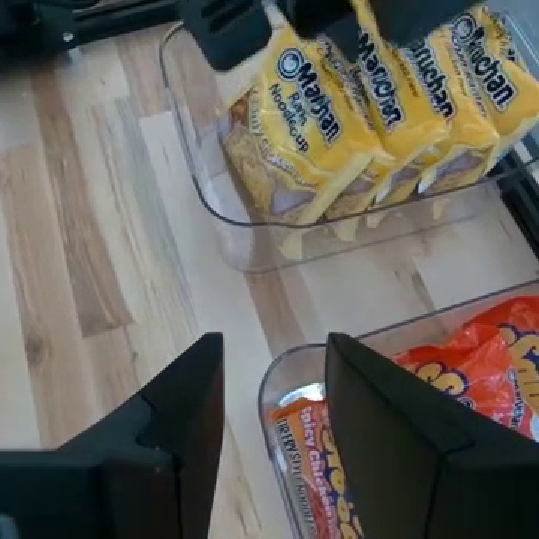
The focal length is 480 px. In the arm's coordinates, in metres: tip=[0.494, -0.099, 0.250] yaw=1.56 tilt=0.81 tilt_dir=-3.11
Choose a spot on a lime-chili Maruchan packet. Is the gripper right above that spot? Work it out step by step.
Lime-chili Maruchan packet: pixel (322, 500)
Where the gripper would land: (259, 455)
Offset right in the image ≈ 0.035 m
Offset up in the image ≈ -0.029 m
Image right, in the arm's axes = (cos(yaw), sin(yaw)) = (cos(1.56), sin(1.56)) = (0.011, 1.000)
Image up, in the arm's axes = (-sin(yaw), cos(yaw)) = (-1.000, 0.011)
Move = offset right × image right + offset up × image up = 0.035 × (0.011, 1.000) + (-0.029) × (-1.000, 0.011) = (0.029, 0.035) m
New position = tip + move = (0.494, -0.099) + (0.029, 0.035) = (0.523, -0.064) m
Distance to move = √(0.029² + 0.035²) = 0.045 m
Lined up (within 0.02 m)? 0.045 ≥ 0.02, so no
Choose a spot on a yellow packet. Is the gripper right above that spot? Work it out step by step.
Yellow packet: pixel (521, 104)
Where the gripper would land: (259, 455)
Offset right in the image ≈ 0.179 m
Offset up in the image ≈ 0.213 m
Image right, in the arm's axes = (cos(yaw), sin(yaw)) = (cos(1.56), sin(1.56)) = (0.011, 1.000)
Image up, in the arm's axes = (-sin(yaw), cos(yaw)) = (-1.000, 0.011)
Move = offset right × image right + offset up × image up = 0.179 × (0.011, 1.000) + 0.213 × (-1.000, 0.011) = (-0.211, 0.181) m
New position = tip + move = (0.494, -0.099) + (-0.211, 0.181) = (0.283, 0.082) m
Distance to move = √((-0.211)² + 0.181²) = 0.278 m
Lined up (within 0.02 m)? 0.278 ≥ 0.02, so no
